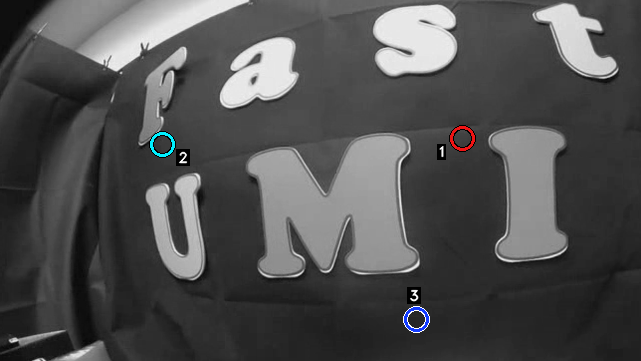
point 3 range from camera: 58.6 centimeters
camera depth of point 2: 80.6 centimeters
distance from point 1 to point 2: 75.0 centimeters
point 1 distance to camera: 56.1 centimeters
